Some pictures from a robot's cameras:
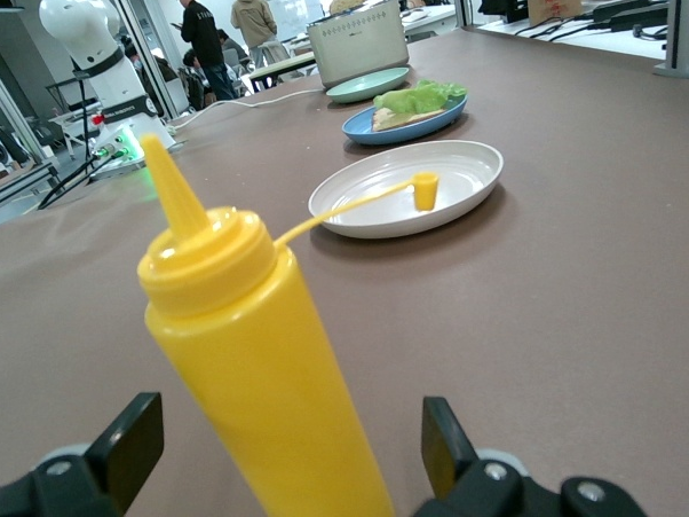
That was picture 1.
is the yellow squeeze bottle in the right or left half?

Left.

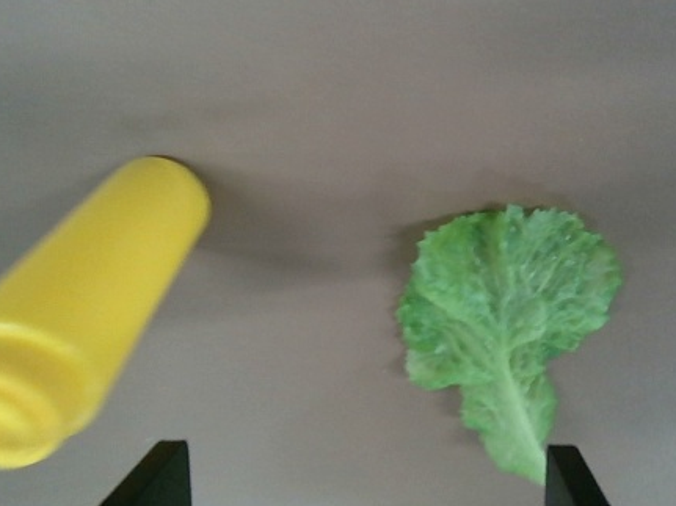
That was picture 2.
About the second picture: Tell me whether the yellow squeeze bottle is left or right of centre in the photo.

Left.

